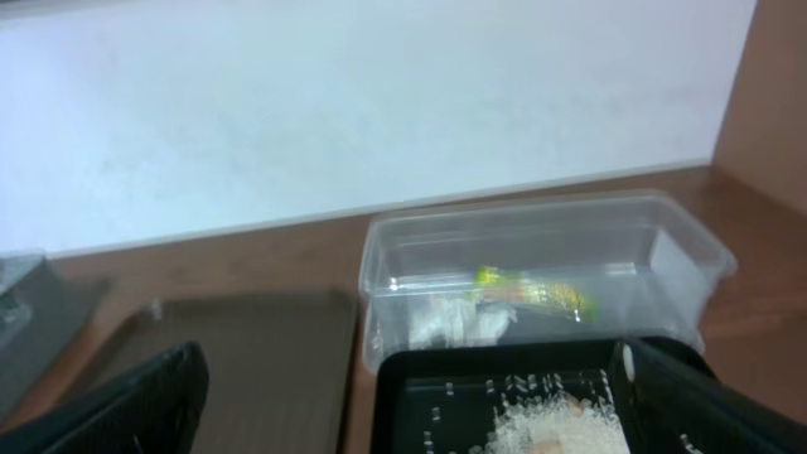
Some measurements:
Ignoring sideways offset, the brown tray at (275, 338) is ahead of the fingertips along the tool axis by 297 mm.
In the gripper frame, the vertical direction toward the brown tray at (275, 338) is down.
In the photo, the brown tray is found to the left of the gripper.
